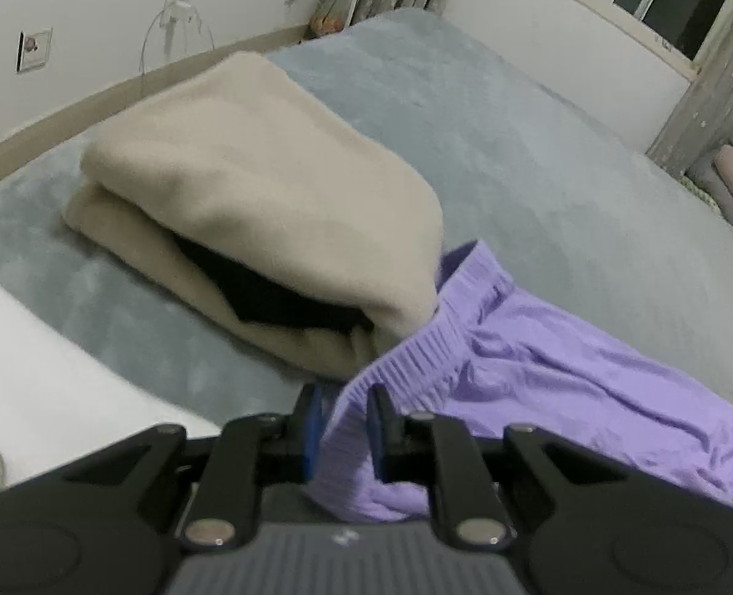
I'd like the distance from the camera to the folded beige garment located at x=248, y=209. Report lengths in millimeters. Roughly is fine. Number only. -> 186
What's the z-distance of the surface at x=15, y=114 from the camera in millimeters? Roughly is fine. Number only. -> 719
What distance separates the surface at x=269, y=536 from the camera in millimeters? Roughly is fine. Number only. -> 59
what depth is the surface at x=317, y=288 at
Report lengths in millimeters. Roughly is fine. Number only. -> 187
